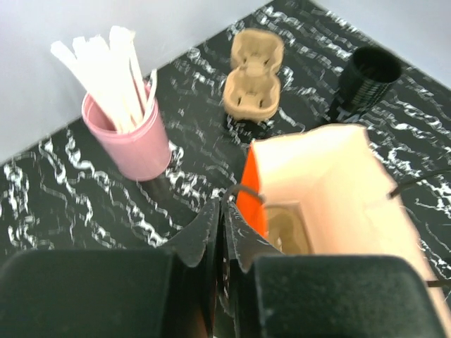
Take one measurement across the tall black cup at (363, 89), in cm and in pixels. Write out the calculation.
True size ≈ 8.1 cm
Edge pixels: (340, 76), (381, 99)
Size in the image = √((381 - 340)² + (99 - 76)²) = 47 px
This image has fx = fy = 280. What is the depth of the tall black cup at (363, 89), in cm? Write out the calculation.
Distance from the camera = focal length · true size / size in the image = 280 · 8.1 / 47 = 48.3 cm
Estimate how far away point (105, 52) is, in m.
0.36
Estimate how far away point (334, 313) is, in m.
0.03
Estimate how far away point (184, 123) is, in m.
0.57
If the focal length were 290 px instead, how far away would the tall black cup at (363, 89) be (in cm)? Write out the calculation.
Distance from the camera = focal length · true size / size in the image = 290 · 8.1 / 47 = 50.0 cm
